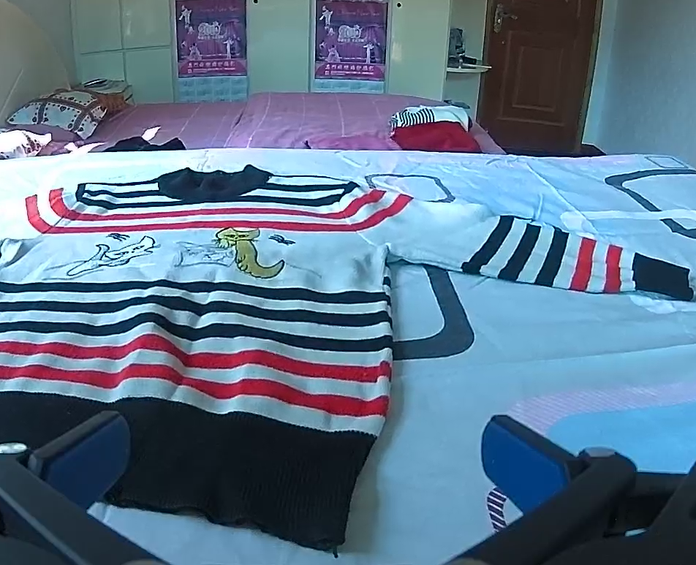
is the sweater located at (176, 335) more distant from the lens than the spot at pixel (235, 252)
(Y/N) N.
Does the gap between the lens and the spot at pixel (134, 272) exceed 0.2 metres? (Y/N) Y.
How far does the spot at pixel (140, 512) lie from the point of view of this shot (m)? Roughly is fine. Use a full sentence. The distance from the camera to the spot at pixel (140, 512) is 0.29 metres.
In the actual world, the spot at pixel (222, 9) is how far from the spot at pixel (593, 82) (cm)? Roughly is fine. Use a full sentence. The real-world distance between the spot at pixel (222, 9) and the spot at pixel (593, 82) is approximately 249 centimetres.
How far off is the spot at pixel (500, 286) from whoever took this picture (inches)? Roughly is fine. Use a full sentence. The z-distance from the camera to the spot at pixel (500, 286) is 21 inches.
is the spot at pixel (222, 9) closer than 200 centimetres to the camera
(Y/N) N.
